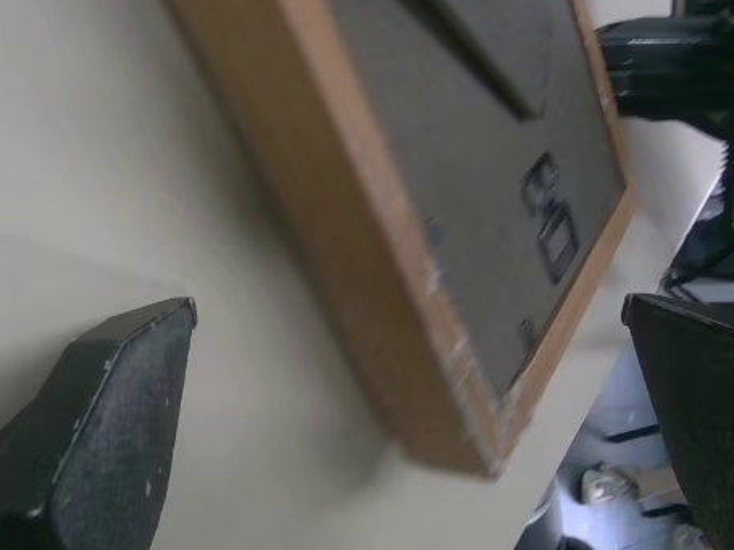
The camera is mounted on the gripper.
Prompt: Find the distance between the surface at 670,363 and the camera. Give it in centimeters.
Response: Roughly 8.9 cm.

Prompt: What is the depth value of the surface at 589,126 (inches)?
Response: Roughly 7.2 in.

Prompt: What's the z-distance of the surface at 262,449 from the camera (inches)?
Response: Roughly 4.1 in.

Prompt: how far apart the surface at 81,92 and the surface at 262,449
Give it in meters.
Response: Roughly 0.062 m.

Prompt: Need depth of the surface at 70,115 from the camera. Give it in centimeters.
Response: Roughly 8.5 cm.

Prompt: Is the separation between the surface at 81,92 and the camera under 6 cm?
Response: Nope.

